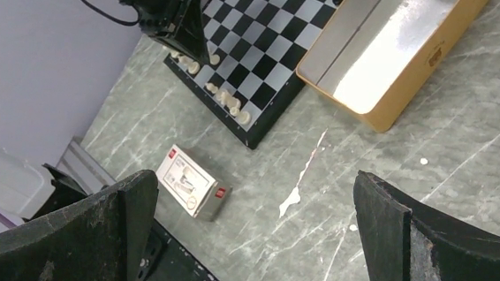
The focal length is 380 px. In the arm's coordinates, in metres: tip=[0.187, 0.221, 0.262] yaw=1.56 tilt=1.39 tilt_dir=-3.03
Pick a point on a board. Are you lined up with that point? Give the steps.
Board: at (266, 17)
Spot straight below the gripper: (421, 264)
Offset right in the image ≈ -0.152 m
Offset up in the image ≈ 0.348 m
Image right, in the arm's axes = (cos(yaw), sin(yaw)) = (cos(1.56), sin(1.56)) = (0.011, 1.000)
Image up, in the arm's axes = (-sin(yaw), cos(yaw)) = (-1.000, 0.011)
Move = offset right × image right + offset up × image up = -0.152 × (0.011, 1.000) + 0.348 × (-1.000, 0.011) = (-0.350, -0.148) m
Goal = tip + move = (0.187, 0.221) + (-0.350, -0.148) = (-0.163, 0.073) m
Distance to move = √((-0.350)² + (-0.148)²) = 0.380 m
Lined up (within 0.02 m)? 0.380 ≥ 0.02, so no
